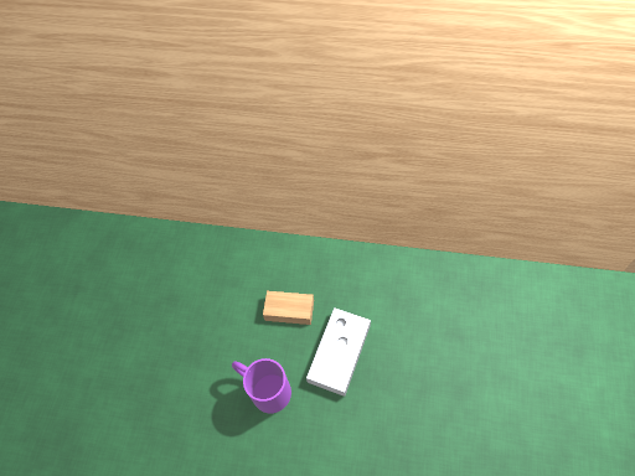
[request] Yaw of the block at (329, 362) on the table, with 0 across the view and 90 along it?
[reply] 69 deg
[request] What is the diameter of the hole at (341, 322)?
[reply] 0.017 m
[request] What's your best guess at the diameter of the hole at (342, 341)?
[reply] 0.017 m
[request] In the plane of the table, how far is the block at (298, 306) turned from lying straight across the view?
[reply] 7 deg
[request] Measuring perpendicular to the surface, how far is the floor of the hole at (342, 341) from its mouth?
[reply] 0.008 m
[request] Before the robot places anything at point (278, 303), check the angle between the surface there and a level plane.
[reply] 0 deg
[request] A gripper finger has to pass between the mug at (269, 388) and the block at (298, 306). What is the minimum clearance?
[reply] 0.093 m
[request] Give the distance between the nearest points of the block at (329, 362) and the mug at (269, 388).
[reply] 0.029 m
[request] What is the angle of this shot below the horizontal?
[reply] 60 deg
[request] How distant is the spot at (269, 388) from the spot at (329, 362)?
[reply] 0.109 m
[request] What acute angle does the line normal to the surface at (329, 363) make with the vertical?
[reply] 0 deg
